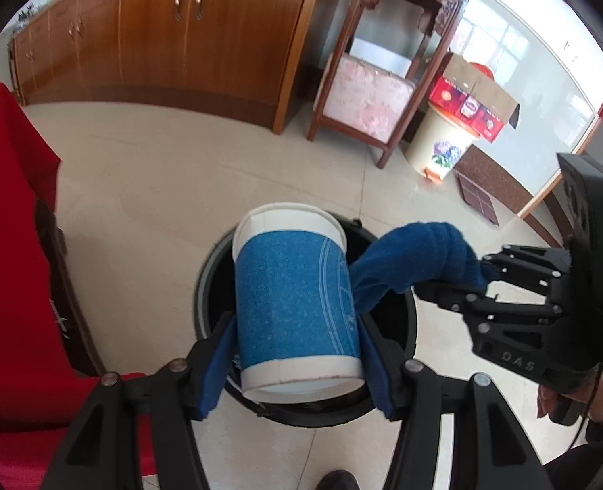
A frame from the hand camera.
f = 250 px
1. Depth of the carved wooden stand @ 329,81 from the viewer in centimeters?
65.7 centimeters, roughly.
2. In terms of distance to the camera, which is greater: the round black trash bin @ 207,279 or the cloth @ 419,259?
The round black trash bin is further.
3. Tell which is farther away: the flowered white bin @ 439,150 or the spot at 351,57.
The more distant is the flowered white bin @ 439,150.
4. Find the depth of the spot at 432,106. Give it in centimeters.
Depth: 73.6 centimeters.
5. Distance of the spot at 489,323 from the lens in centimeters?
Approximately 10.3 centimeters.
